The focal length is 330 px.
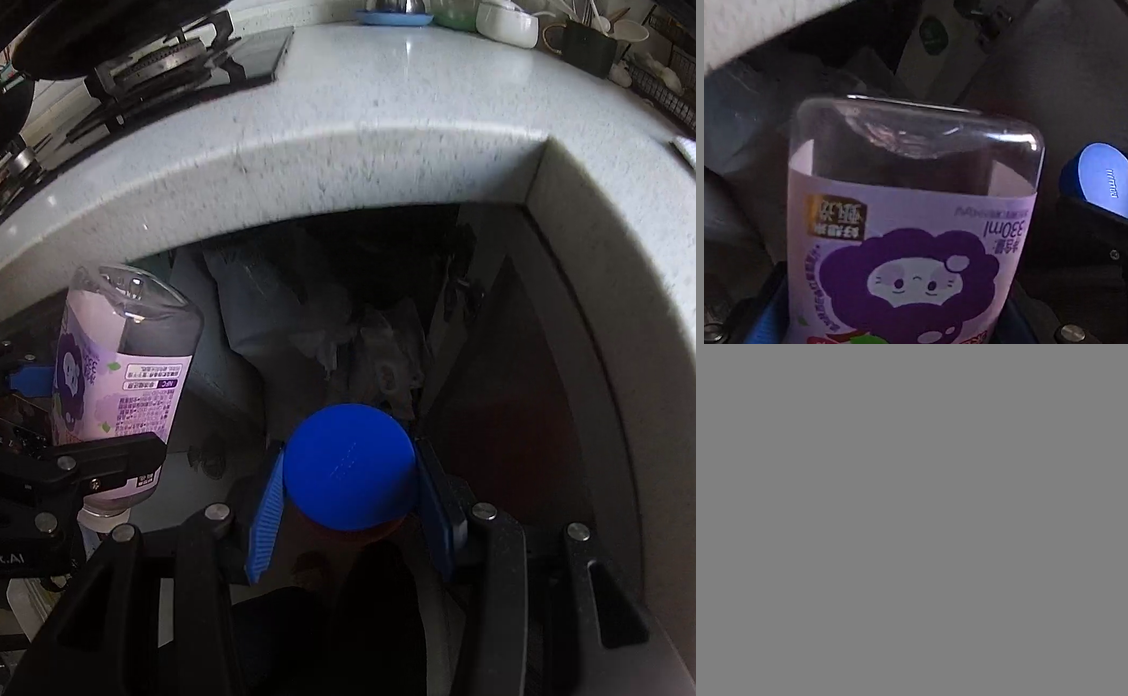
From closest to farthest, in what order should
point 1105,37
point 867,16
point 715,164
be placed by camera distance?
1. point 1105,37
2. point 715,164
3. point 867,16

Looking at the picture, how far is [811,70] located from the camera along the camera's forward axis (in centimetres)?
41.5

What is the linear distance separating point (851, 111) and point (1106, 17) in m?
0.210

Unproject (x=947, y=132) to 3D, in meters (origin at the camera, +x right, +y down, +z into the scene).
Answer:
(0.007, -0.009, 0.076)

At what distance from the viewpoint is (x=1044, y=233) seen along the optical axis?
0.423m

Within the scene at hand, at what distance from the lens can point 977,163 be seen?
0.251ft

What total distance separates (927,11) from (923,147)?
1.134 ft

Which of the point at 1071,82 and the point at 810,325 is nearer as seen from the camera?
the point at 810,325

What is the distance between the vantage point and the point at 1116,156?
14.7cm

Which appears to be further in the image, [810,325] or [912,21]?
[912,21]

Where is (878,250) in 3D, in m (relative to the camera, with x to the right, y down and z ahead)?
(-0.008, 0.018, 0.076)

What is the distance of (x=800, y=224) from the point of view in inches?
3.02

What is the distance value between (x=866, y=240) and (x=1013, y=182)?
1.49 inches

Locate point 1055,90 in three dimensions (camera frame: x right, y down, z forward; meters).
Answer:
(0.126, -0.073, 0.276)

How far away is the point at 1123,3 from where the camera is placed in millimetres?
169

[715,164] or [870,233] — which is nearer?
[870,233]

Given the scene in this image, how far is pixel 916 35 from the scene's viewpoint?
420 millimetres

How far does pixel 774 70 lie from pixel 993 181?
1.234 feet

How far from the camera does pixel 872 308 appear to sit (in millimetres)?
79

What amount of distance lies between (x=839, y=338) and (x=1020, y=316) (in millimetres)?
51

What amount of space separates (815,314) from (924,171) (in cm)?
4.7

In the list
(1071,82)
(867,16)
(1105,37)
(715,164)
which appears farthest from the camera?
(867,16)

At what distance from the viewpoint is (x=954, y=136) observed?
7.6 centimetres
